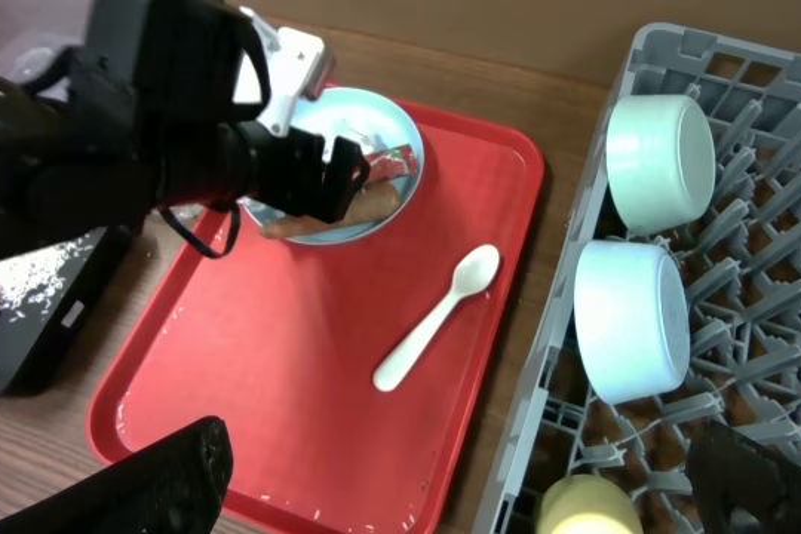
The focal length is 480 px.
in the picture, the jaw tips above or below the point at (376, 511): above
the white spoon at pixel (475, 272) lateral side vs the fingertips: right
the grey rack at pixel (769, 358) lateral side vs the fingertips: right
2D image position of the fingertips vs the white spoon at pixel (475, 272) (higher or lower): lower
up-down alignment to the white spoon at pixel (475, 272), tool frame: down by 11.4 centimeters
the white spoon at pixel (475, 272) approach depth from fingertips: 32.1 centimeters
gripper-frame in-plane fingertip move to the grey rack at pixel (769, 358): right by 23.8 centimeters / down by 14.8 centimeters
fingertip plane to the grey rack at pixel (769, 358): 23.7 centimeters
